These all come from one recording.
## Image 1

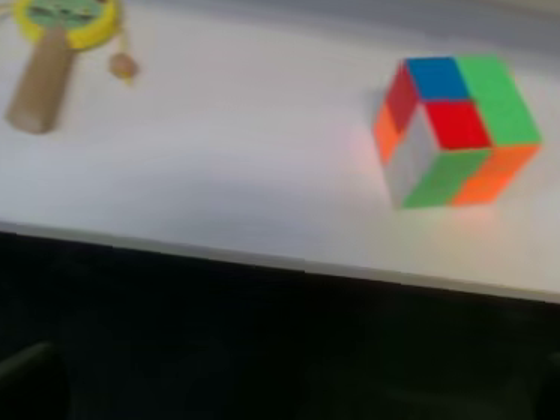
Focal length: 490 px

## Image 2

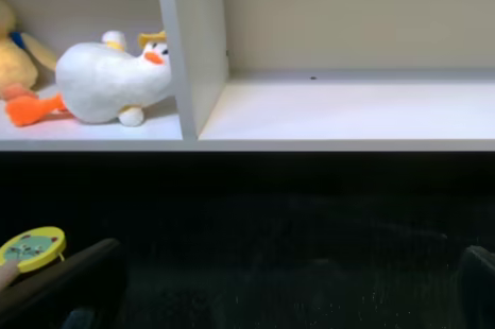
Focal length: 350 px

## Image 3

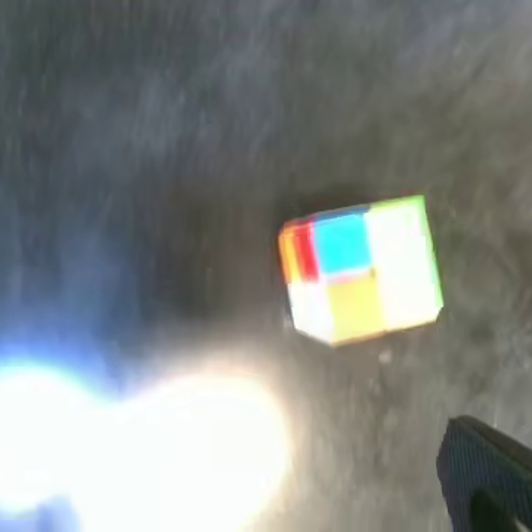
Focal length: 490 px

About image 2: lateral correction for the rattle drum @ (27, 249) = left
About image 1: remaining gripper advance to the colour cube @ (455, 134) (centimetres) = 12
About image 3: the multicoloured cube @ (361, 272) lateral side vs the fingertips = right
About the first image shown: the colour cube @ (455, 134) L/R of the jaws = right
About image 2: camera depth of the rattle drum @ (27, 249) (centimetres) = 29
